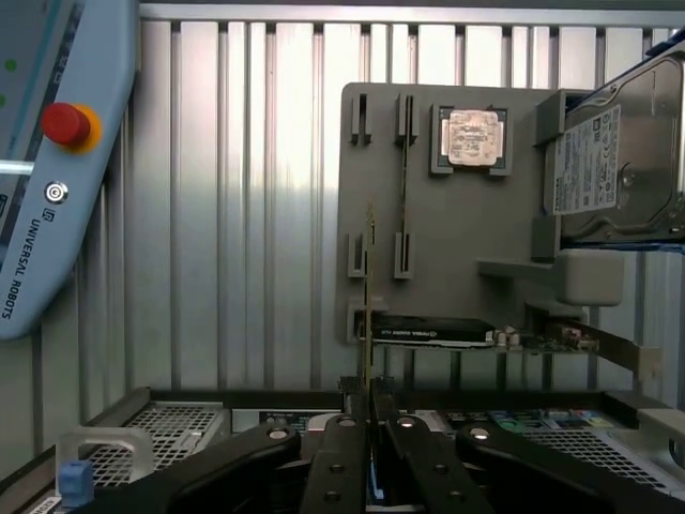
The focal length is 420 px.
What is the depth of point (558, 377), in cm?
35.9
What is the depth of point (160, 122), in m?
0.351
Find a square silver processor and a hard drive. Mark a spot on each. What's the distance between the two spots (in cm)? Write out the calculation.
Square silver processor: at (474, 145), depth ≈ 33.4 cm
Hard drive: at (614, 176), depth ≈ 25.4 cm
Offset in the image plane ≈ 7.3 cm
Depth offset = 33.4 − 25.4 = 8.0 cm
Straight-line distance = √(offset in the image plane² + depth offset²) = √(7.3² + 8.0²) = 10.8 cm
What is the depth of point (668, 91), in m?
0.216
